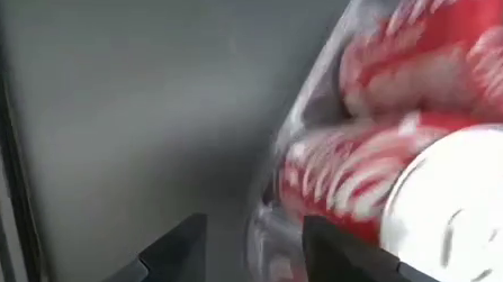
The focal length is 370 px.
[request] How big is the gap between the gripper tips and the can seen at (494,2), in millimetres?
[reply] roughly 99 millimetres
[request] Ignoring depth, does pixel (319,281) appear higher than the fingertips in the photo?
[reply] no
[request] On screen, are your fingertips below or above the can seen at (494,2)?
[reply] below
